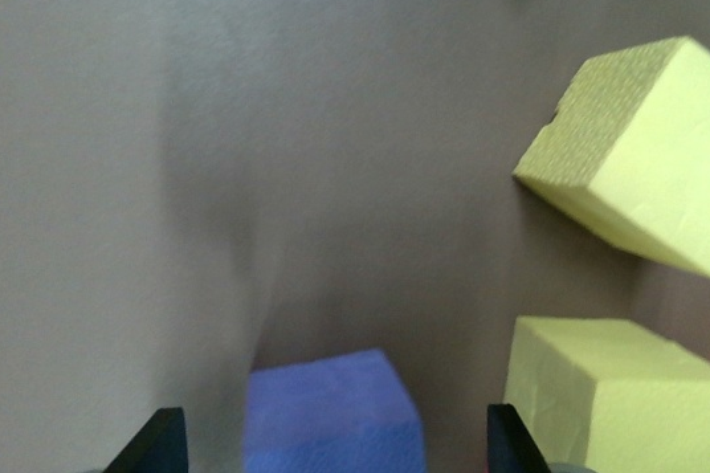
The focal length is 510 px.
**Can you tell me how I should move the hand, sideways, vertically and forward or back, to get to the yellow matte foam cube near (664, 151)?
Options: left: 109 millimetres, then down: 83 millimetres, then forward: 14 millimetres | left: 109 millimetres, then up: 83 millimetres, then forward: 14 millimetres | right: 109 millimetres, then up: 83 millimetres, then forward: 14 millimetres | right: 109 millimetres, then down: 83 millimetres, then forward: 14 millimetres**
right: 109 millimetres, then up: 83 millimetres, then forward: 14 millimetres

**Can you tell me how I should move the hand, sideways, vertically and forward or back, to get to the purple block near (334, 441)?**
left: 1 millimetre, then down: 9 millimetres, then back: 2 millimetres

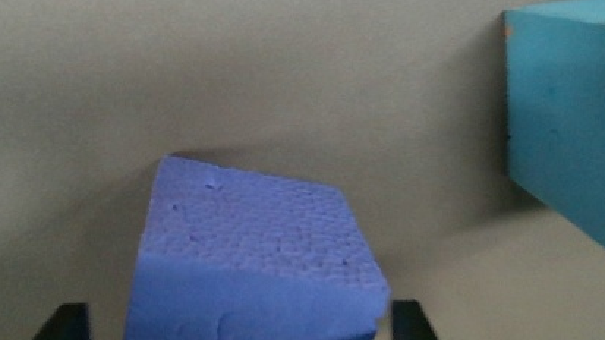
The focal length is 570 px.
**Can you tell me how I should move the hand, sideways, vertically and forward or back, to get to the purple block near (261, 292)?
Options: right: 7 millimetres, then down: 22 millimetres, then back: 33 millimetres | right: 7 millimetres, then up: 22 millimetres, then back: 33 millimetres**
right: 7 millimetres, then up: 22 millimetres, then back: 33 millimetres

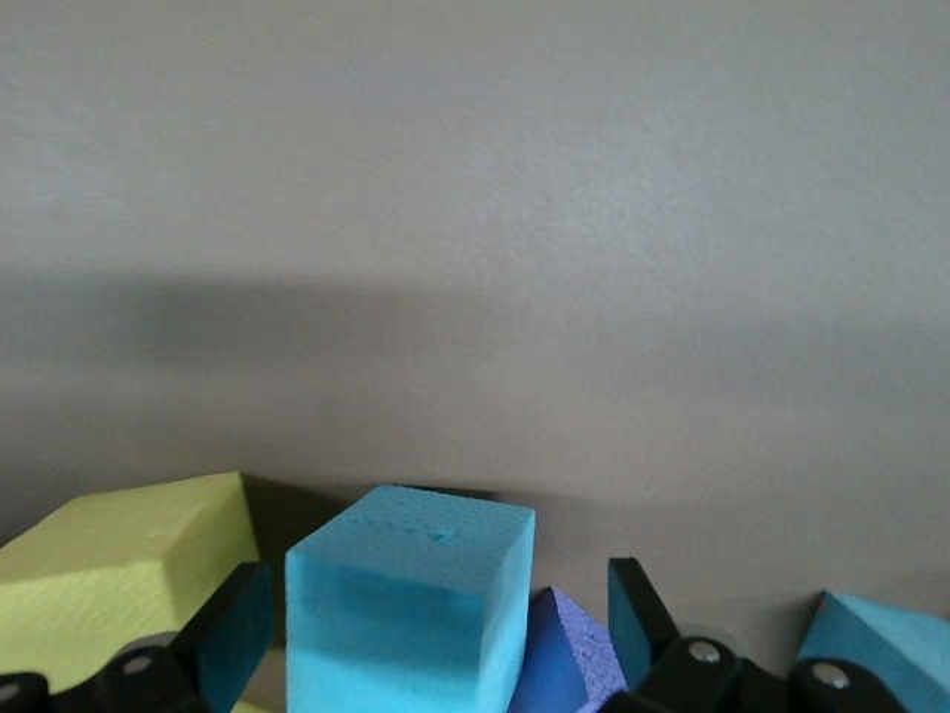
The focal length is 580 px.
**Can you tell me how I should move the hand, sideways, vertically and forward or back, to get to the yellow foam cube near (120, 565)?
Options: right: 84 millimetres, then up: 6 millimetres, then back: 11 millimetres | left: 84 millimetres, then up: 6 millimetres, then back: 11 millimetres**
left: 84 millimetres, then up: 6 millimetres, then back: 11 millimetres

